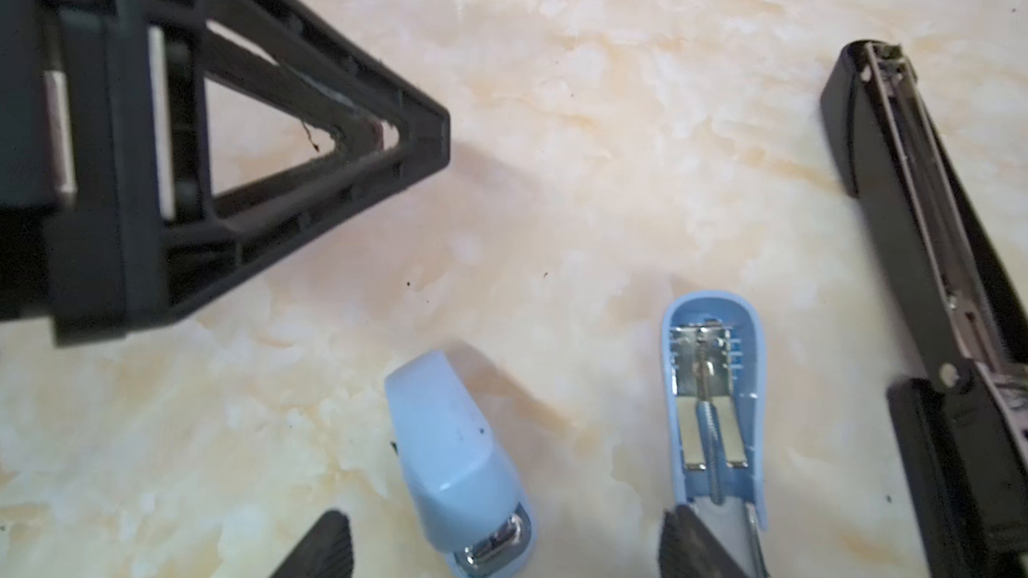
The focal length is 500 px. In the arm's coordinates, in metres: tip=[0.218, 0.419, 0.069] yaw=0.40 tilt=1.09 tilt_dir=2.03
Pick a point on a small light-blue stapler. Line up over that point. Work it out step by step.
Small light-blue stapler: pixel (457, 467)
Where the gripper would land: (522, 569)
Gap right in the picture ≈ -0.010 m
Gap up in the picture ≈ 0.015 m
Picture right, in the arm's axes = (cos(yaw), sin(yaw)) = (cos(0.40), sin(0.40)) = (0.921, 0.389)
Picture up, in the arm's axes = (-sin(yaw), cos(yaw)) = (-0.389, 0.921)
Move = gap right * picture right + gap up * picture up = -0.010 * (0.921, 0.389) + 0.015 * (-0.389, 0.921) = (-0.015, 0.010) m
Target = tip + move = (0.218, 0.419) + (-0.015, 0.010) = (0.203, 0.429) m
Length of the move = sqrt((-0.015)^2 + 0.010^2) = 0.018 m
Lined up before moving (within 0.02 m)? 0.018 < 0.02, so yes
